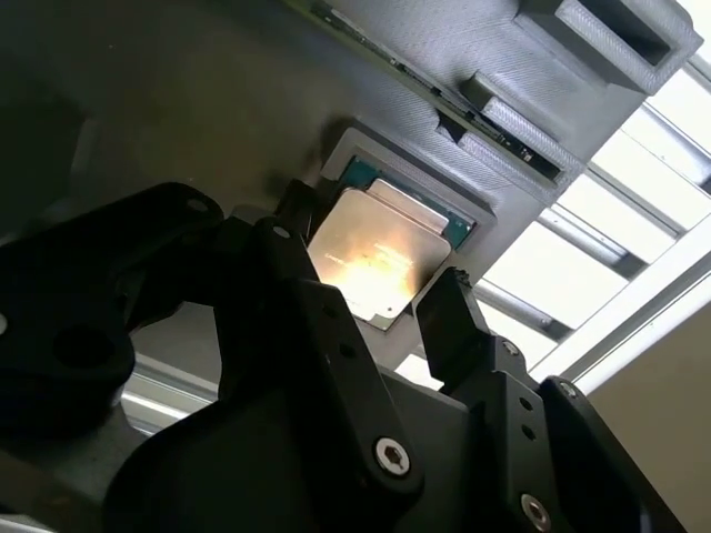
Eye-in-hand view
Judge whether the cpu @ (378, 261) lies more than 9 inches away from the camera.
No.
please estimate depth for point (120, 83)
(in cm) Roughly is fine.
Depth: 13 centimeters.
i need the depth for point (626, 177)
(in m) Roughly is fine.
Roughly 0.16 meters from the viewpoint.
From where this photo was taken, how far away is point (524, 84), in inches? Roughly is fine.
5 inches.
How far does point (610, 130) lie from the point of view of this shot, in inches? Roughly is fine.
Looks like 5 inches.
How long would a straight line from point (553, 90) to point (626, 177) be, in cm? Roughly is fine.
I'd say 5 centimeters.
